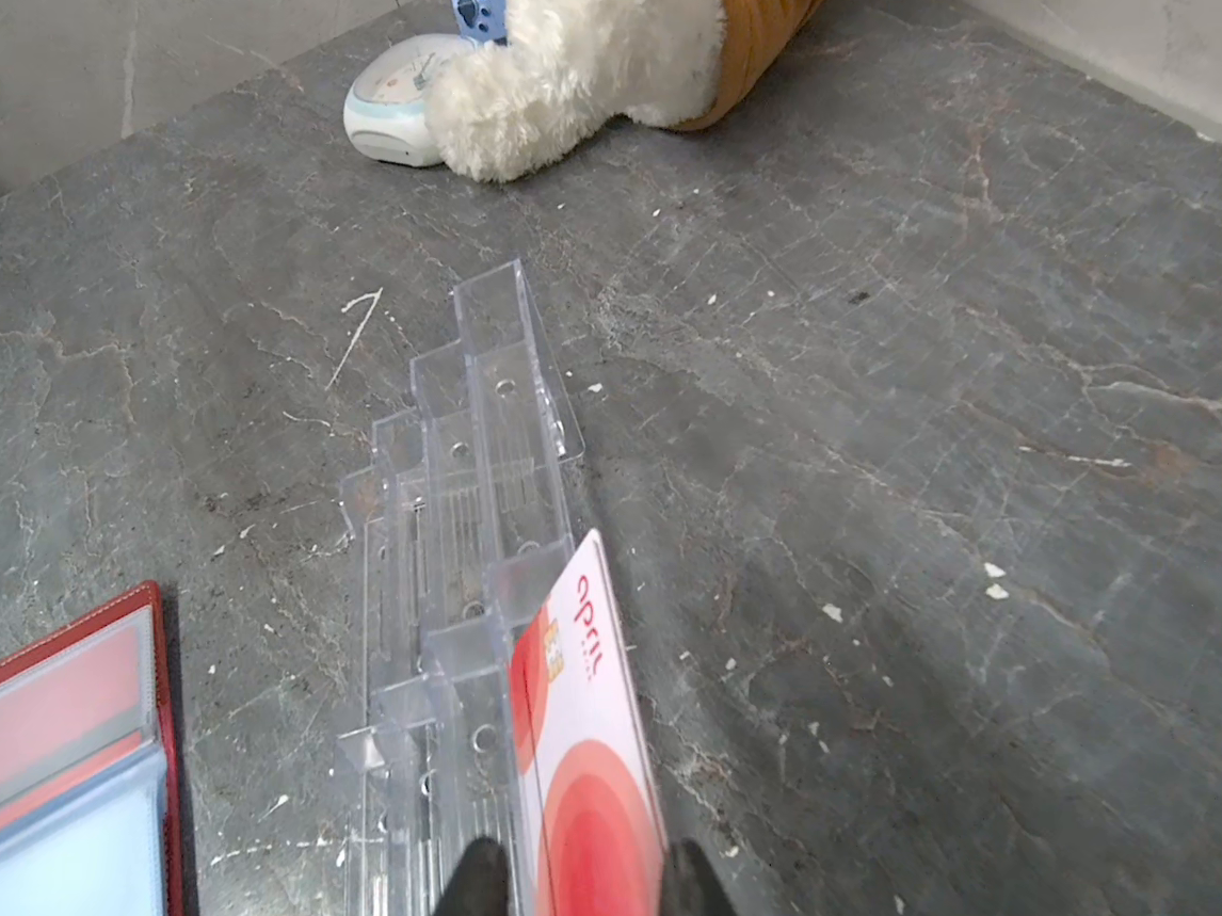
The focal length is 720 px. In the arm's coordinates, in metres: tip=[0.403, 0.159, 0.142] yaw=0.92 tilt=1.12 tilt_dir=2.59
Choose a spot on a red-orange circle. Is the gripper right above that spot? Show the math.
Red-orange circle: at (603, 858)
Where the gripper would land: (616, 908)
Error right in the picture ≈ -0.003 m
Error up in the picture ≈ 0.008 m
Picture right, in the arm's axes = (cos(yaw), sin(yaw)) = (cos(0.92), sin(0.92)) = (0.606, 0.796)
Picture up, in the arm's axes = (-sin(yaw), cos(yaw)) = (-0.796, 0.606)
Move = error right × picture right + error up × picture up = -0.003 × (0.606, 0.796) + 0.008 × (-0.796, 0.606) = (-0.008, 0.002) m
New position = tip + move = (0.403, 0.159) + (-0.008, 0.002) = (0.395, 0.161) m
Length of the move = √((-0.008)² + 0.002²) = 0.008 m
Lined up (within 0.02 m)? 0.008 < 0.02, so yes
